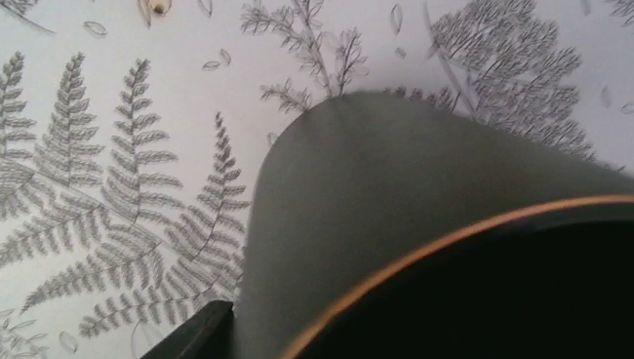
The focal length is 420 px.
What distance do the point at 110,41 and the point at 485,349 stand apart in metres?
0.135

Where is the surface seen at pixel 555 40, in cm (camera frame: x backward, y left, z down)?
(-14.7, -8.6, -5.0)

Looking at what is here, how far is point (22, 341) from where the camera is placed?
0.161 m

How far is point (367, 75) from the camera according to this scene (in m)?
0.144

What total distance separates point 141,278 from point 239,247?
0.038m

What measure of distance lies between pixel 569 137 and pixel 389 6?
87mm

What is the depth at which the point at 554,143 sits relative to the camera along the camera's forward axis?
0.158 metres

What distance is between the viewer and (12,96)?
13.6cm

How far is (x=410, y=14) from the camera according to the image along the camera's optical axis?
0.140 meters

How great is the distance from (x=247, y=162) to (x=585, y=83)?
12.9 centimetres

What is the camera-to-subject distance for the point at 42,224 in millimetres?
149

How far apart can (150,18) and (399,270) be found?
0.120 meters

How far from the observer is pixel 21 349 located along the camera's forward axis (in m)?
0.162

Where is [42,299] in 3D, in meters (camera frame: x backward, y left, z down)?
(-0.157, 0.101, 0.044)

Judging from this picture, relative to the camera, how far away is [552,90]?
152 millimetres

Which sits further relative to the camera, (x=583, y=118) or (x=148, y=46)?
(x=583, y=118)

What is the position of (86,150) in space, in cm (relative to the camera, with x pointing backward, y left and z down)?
(-14.3, 7.8, -1.0)

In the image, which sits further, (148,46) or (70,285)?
(70,285)

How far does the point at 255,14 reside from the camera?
0.444 ft

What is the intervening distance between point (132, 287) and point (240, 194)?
0.055 metres
